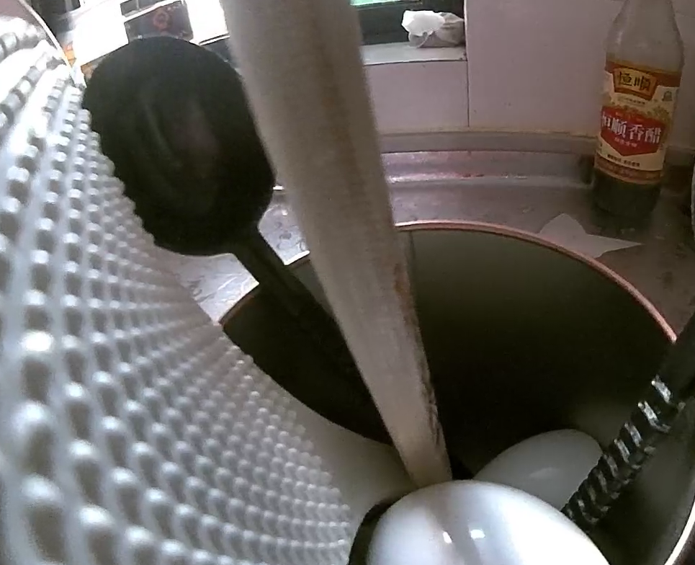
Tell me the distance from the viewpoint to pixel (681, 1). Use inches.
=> 9.7
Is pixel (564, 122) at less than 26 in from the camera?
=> yes
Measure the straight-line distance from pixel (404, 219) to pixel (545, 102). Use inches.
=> 6.7
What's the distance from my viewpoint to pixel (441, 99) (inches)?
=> 15.1
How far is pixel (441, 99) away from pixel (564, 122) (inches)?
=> 4.6
